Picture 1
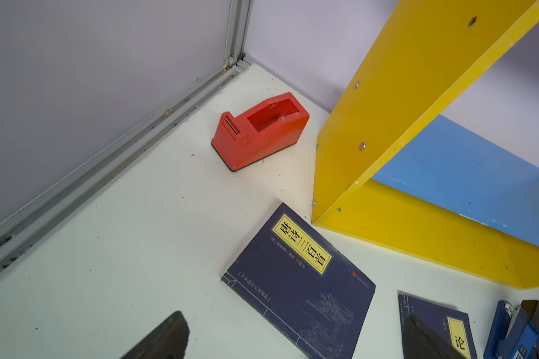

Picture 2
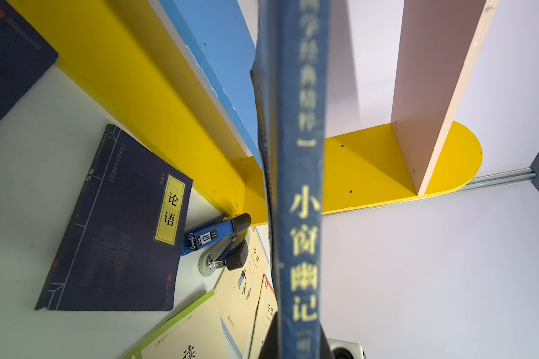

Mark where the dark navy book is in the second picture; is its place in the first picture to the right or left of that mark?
Right.
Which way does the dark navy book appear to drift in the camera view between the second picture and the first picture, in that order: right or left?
Right.
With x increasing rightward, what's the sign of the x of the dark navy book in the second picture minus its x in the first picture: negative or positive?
Negative.
